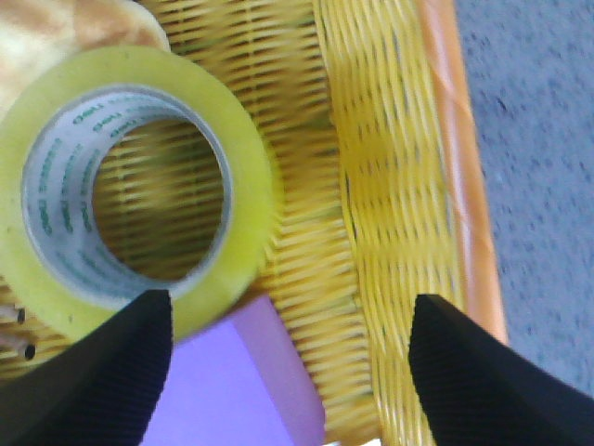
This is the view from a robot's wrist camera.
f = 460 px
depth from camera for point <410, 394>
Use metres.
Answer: 0.188
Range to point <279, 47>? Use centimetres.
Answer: 21.8
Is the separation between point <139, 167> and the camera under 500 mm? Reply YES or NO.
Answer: YES
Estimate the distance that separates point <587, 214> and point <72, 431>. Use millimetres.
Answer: 230
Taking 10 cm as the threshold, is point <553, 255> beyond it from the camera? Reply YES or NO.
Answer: YES
